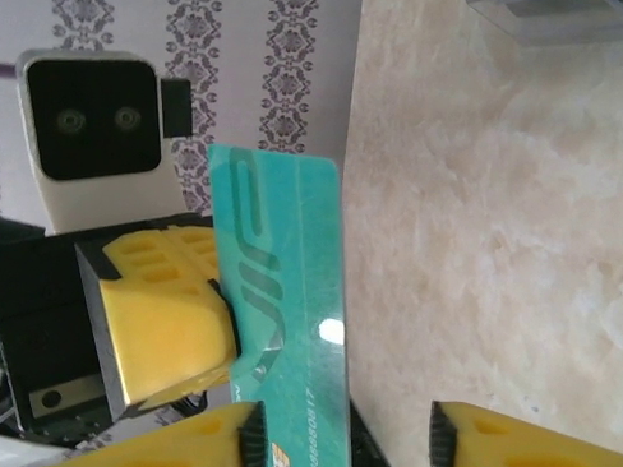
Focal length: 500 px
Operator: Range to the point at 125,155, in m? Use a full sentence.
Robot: The point at 125,155 lies at roughly 0.189 m from the camera.
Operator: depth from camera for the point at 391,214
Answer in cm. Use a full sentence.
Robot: From the viewpoint of this photo, the point at 391,214 is 51.9 cm away.
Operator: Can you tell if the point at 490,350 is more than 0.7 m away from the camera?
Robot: No.
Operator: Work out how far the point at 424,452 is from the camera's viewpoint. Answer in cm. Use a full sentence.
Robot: The point at 424,452 has a depth from the camera of 42.8 cm.
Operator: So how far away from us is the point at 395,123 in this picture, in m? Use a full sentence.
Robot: The range from the camera to the point at 395,123 is 0.517 m.
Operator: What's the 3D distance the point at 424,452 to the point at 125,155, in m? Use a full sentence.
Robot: Measured point to point, the point at 424,452 and the point at 125,155 are 0.364 m apart.
